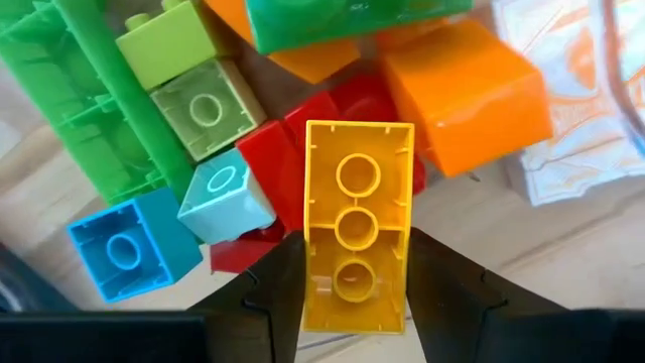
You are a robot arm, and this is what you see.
Identify whichever of the orange block at <469, 91> and the light blue block at <137, 247> lies farther from the camera.
Answer: That's the light blue block.
How wide should I open the fingers to get around the light blue block at <137, 247>?
Answer: Probably around 3.9 cm.
Guess the length of the yellow block at <359, 151>.
Answer: Roughly 6.3 cm at its longest.
